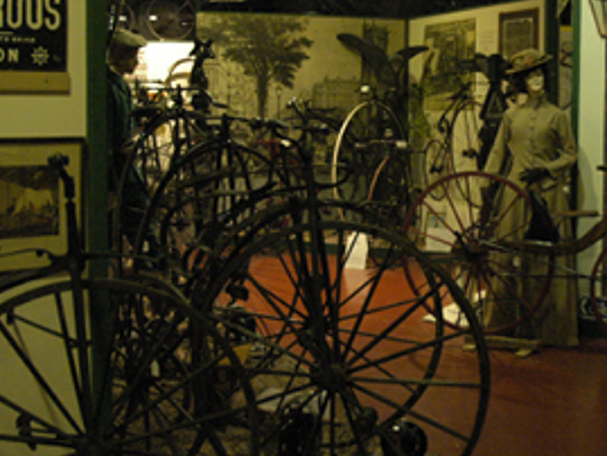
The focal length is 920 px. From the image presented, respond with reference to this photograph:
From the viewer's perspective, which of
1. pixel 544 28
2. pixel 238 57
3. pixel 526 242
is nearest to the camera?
pixel 526 242

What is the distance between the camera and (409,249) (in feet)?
10.5

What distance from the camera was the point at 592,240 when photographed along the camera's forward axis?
5564 millimetres

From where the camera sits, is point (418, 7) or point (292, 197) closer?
point (292, 197)

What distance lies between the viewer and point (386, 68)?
10.4 metres

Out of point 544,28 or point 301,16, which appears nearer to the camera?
point 544,28

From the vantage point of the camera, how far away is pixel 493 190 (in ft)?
20.5

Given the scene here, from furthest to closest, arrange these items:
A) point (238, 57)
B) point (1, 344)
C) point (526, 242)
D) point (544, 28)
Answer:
point (238, 57) > point (544, 28) > point (526, 242) > point (1, 344)

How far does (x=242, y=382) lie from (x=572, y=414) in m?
2.61

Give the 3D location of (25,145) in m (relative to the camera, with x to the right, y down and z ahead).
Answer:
(-0.92, -0.28, 3.21)

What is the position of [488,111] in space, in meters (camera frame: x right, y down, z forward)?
(1.73, -1.08, 8.39)

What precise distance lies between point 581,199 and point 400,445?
3094 mm

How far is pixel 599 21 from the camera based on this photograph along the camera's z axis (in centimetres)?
582

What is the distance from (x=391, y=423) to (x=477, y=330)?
499 mm

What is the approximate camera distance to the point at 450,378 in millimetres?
5550

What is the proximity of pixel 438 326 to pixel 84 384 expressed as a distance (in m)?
1.36

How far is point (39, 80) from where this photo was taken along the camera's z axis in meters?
3.20

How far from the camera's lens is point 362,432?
3.32 metres

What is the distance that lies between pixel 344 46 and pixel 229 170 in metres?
6.79

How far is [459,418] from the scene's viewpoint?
4870 millimetres

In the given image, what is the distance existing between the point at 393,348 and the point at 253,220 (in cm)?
315

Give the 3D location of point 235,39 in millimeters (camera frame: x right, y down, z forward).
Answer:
(-740, -2102, 10286)
